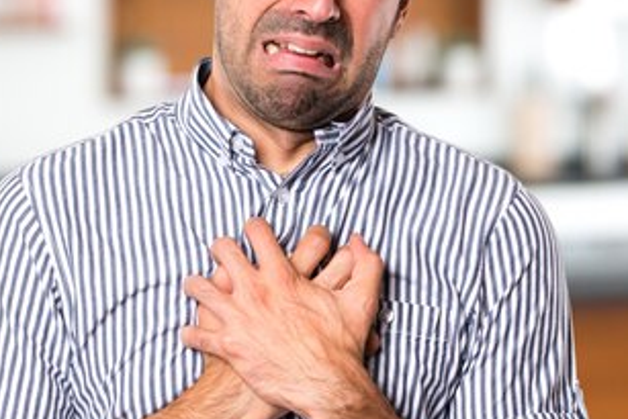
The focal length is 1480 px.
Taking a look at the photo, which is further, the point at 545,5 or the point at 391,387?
the point at 545,5

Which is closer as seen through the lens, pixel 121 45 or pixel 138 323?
pixel 138 323

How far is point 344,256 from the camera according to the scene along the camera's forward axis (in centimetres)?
138

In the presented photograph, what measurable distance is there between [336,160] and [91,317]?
0.92 feet

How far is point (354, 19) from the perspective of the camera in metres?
1.35

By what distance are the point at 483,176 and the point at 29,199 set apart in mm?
452

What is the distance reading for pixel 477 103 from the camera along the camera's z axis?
20.9 ft

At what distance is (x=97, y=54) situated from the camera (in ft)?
19.1

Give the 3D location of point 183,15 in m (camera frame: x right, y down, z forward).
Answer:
(-0.53, -0.79, 6.01)

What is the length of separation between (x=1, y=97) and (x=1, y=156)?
0.77 ft

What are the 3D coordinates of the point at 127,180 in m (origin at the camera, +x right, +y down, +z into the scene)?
(-0.18, -0.03, 1.43)

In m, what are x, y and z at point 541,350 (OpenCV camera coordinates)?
(0.22, 0.14, 1.46)

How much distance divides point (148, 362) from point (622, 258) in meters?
3.18

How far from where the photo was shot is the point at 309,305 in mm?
1334

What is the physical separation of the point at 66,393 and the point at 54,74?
178 inches

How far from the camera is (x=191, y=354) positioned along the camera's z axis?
54.8 inches

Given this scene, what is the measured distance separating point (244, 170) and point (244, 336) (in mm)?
184

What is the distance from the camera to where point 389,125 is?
151 cm

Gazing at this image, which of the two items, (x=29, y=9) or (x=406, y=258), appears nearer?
(x=406, y=258)

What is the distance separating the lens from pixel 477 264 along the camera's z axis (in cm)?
145

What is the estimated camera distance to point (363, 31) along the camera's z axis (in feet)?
4.46
